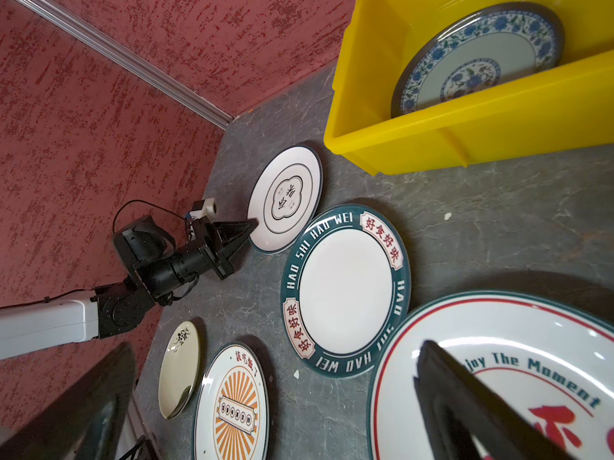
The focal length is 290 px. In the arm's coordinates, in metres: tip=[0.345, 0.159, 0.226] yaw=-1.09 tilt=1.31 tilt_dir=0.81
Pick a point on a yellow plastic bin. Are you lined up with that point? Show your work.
Yellow plastic bin: pixel (607, 98)
Going straight down, the gripper lands at: (506, 412)
Gap right in the picture: about 0.135 m
Gap up in the picture: about 0.128 m
Picture right, in the arm's axes = (cos(yaw), sin(yaw)) = (cos(-1.09), sin(-1.09)) = (0.462, -0.887)
Picture up, in the arm's axes = (-sin(yaw), cos(yaw)) = (0.887, 0.462)
Move = gap right * picture right + gap up * picture up = 0.135 * (0.462, -0.887) + 0.128 * (0.887, 0.462) = (0.176, -0.061) m
Target = tip + move = (0.345, 0.159) + (0.176, -0.061) = (0.521, 0.098) m
Length of the move = sqrt(0.176^2 + (-0.061)^2) = 0.186 m
Lined up (within 0.02 m)? 0.186 >= 0.02, so no
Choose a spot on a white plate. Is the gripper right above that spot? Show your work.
White plate: pixel (286, 194)
Going straight down, the gripper lands at: (506, 412)
Gap right in the picture: about -0.193 m
Gap up in the picture: about 0.300 m
Picture right, in the arm's axes = (cos(yaw), sin(yaw)) = (cos(-1.09), sin(-1.09)) = (0.462, -0.887)
Picture up, in the arm's axes = (-sin(yaw), cos(yaw)) = (0.887, 0.462)
Move = gap right * picture right + gap up * picture up = -0.193 * (0.462, -0.887) + 0.300 * (0.887, 0.462) = (0.177, 0.310) m
Target = tip + move = (0.345, 0.159) + (0.177, 0.310) = (0.522, 0.469) m
Length of the move = sqrt(0.177^2 + 0.310^2) = 0.357 m
Lined up (within 0.02 m)? 0.357 >= 0.02, so no
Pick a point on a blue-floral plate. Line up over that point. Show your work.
Blue-floral plate: pixel (505, 42)
Going straight down, the gripper lands at: (506, 412)
Gap right in the picture: about 0.131 m
Gap up in the picture: about 0.269 m
Picture right, in the arm's axes = (cos(yaw), sin(yaw)) = (cos(-1.09), sin(-1.09)) = (0.462, -0.887)
Picture up, in the arm's axes = (-sin(yaw), cos(yaw)) = (0.887, 0.462)
Move = gap right * picture right + gap up * picture up = 0.131 * (0.462, -0.887) + 0.269 * (0.887, 0.462) = (0.299, 0.008) m
Target = tip + move = (0.345, 0.159) + (0.299, 0.008) = (0.644, 0.167) m
Length of the move = sqrt(0.299^2 + 0.008^2) = 0.299 m
Lined up already (within 0.02 m)? 0.299 >= 0.02, so no
